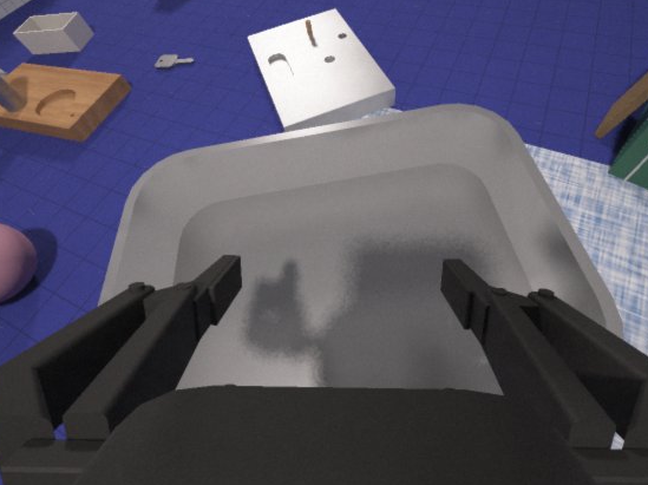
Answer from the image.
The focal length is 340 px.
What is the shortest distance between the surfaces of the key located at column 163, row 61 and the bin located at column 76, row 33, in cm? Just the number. 13.0
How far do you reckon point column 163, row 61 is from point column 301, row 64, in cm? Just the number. 18.1
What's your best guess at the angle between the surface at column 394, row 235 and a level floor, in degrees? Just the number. 0
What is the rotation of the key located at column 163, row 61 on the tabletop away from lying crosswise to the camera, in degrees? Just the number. 10
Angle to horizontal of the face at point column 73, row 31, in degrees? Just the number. 90
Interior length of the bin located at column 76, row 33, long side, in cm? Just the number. 6.7
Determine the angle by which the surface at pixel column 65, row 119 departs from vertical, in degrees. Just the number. 89
